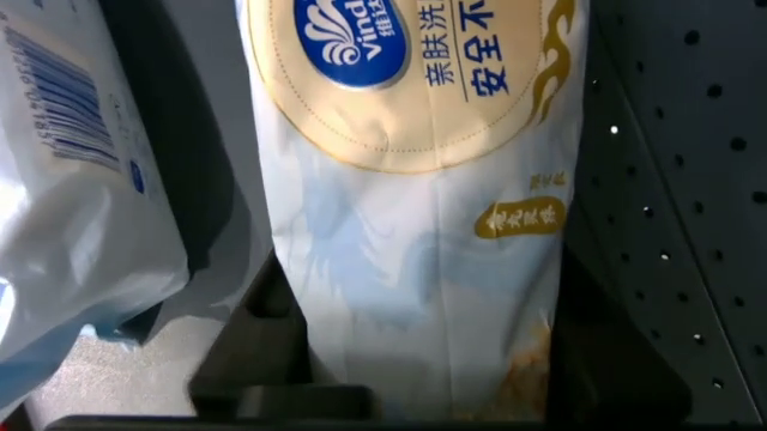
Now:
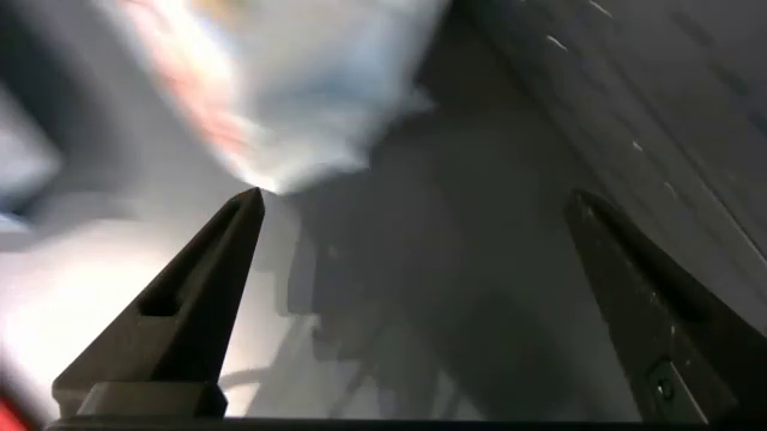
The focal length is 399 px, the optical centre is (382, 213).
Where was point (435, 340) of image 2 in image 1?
out of view
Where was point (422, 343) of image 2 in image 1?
out of view
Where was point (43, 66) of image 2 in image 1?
[208, 178]
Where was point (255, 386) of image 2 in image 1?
out of view
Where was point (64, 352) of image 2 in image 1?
out of view
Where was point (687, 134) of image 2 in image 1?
out of view
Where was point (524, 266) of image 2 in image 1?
out of view
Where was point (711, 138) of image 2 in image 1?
out of view
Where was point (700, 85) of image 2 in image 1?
out of view
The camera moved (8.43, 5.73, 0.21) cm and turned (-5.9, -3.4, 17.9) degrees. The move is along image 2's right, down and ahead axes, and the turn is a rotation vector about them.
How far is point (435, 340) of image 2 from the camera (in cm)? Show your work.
In image 1: out of view, so can't triangulate
Depth ~ 21.4 cm
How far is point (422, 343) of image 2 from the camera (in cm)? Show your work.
In image 1: out of view, so can't triangulate
Depth ~ 21.2 cm
